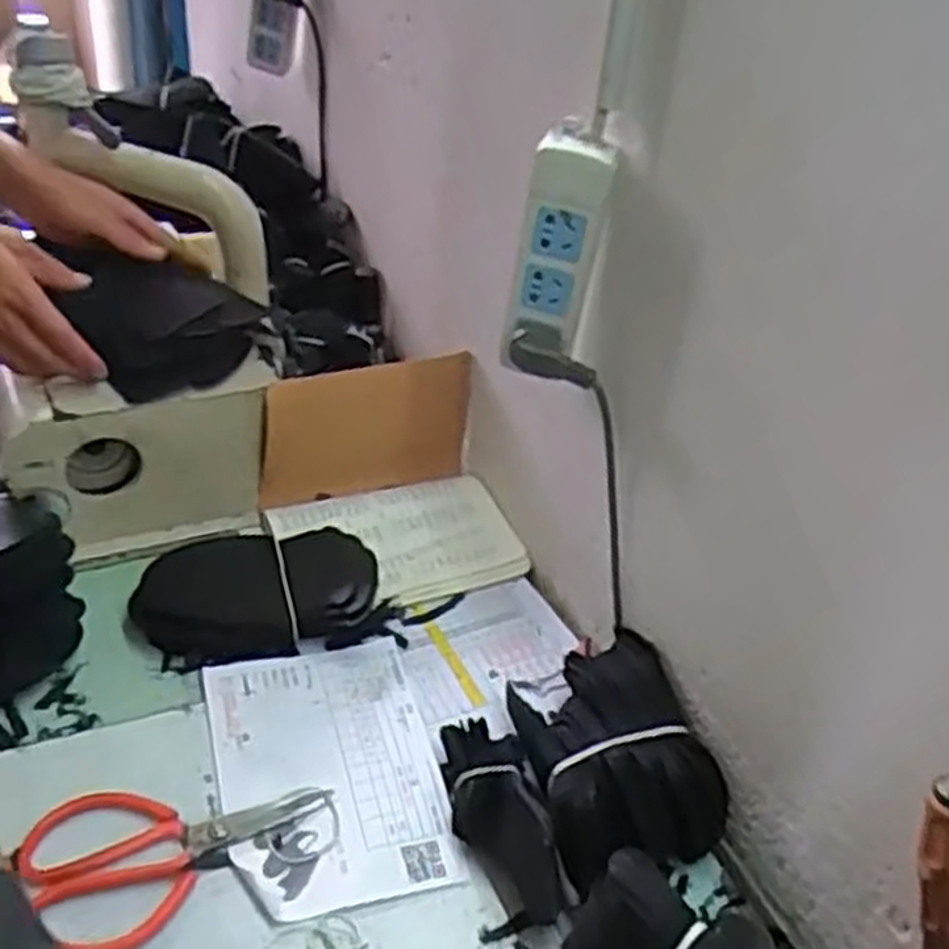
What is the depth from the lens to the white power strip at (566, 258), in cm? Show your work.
Edges: (561, 123), (516, 369)
True size across the line of sight ≈ 16.5 cm
Size in pixels = √((561 - 516)² + (369 - 123)²) = 250 px
Focal length ≈ 1020 px
Distance = focal length · true size / size in pixels = 1020 · 16.5 / 250 = 67.3 cm
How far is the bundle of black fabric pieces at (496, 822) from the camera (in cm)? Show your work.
Edges: (460, 722), (542, 925)
True size across the line of sight ≈ 14.3 cm
Size in pixels = √((542 - 460)² + (925 - 722)²) = 219 px
Distance = focal length · true size / size in pixels = 1020 · 14.3 / 219 = 66.6 cm
